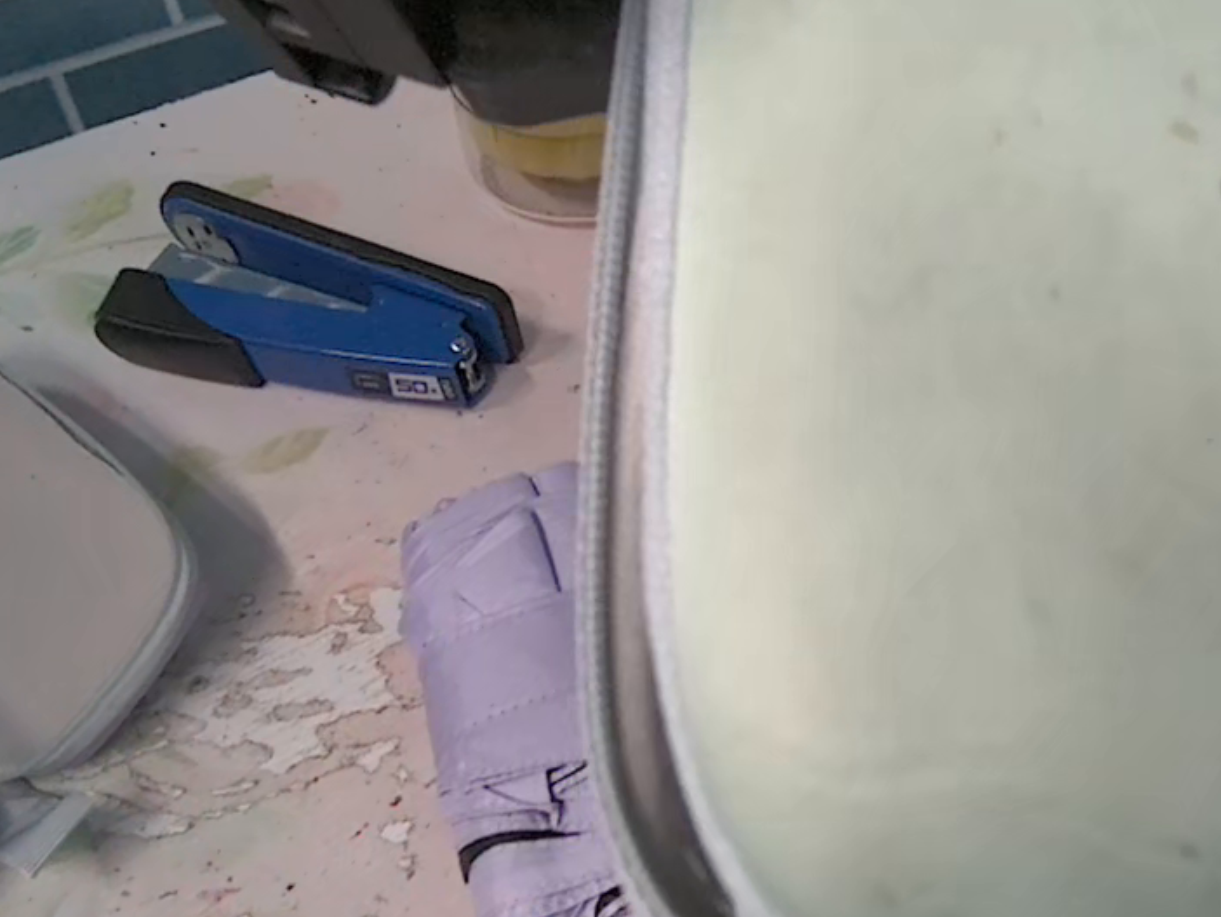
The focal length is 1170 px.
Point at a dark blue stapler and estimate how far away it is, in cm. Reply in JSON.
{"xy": [275, 300], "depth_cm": 44.0}
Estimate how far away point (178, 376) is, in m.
0.453
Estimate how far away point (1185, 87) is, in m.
0.094
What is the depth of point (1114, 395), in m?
0.090
